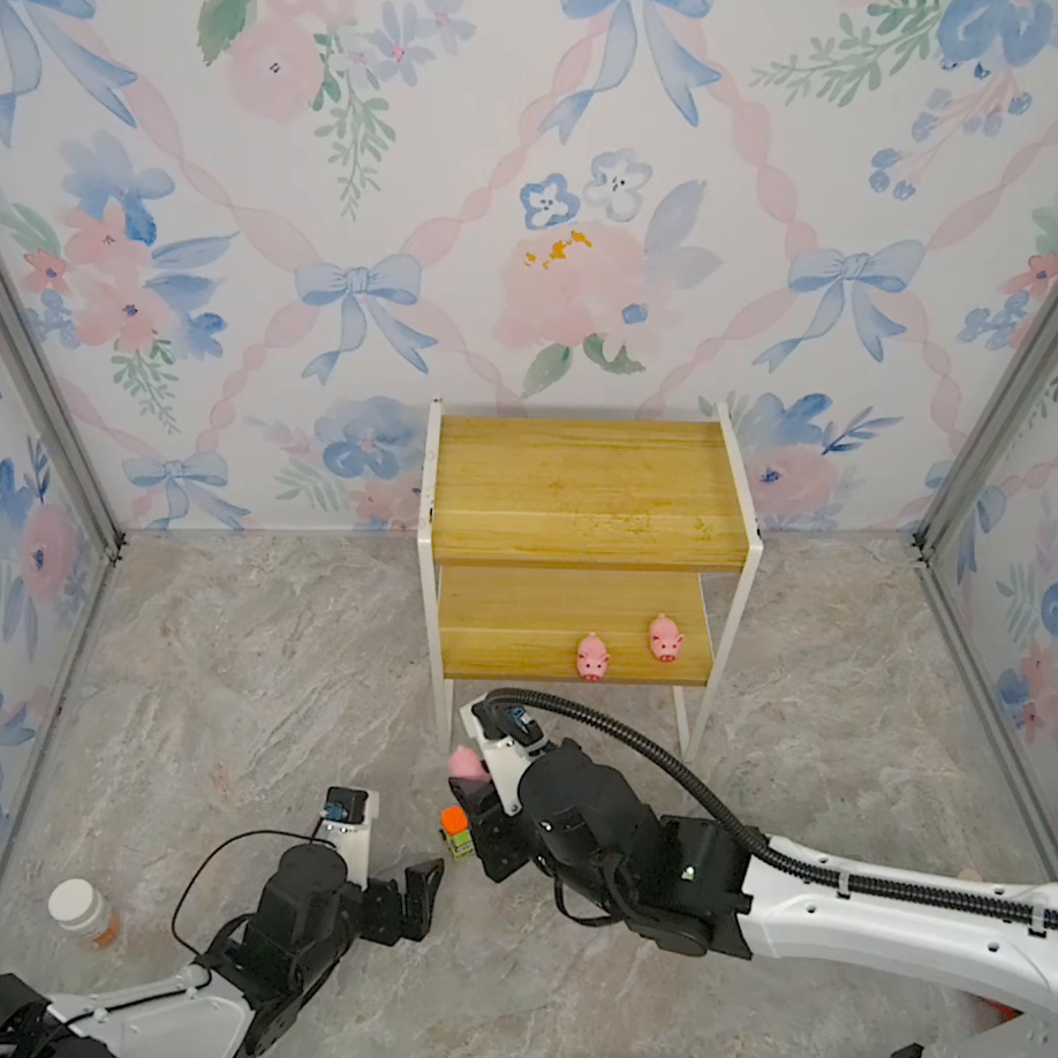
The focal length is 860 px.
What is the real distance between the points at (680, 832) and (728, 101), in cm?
69.6
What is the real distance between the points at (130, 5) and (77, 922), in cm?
84.1
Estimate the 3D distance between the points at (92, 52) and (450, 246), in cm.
37.6
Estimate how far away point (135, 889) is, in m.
0.906
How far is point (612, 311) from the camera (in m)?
1.000
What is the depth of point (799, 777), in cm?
98.9
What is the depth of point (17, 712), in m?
1.039
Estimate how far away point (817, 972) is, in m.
0.856
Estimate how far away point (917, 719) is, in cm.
103.7
